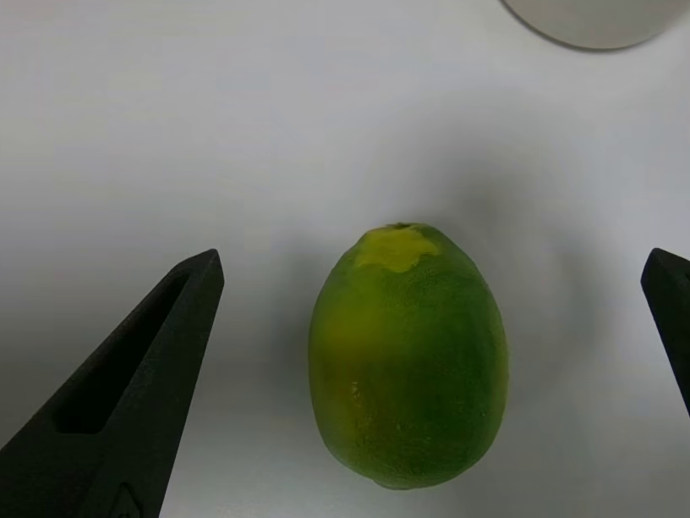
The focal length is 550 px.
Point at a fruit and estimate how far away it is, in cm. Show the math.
Location: (407, 340)
Opposite edges: (407, 223), (407, 488)
Size in pixels = 488 - 223 = 265 px
Physical size ~ 8.3 cm
Depth = focal length * physical size / size in pixels = 550 * 8.3 / 265 = 17.2 cm
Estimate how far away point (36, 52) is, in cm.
21.6
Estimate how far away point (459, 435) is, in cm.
16.1
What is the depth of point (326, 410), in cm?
16.8
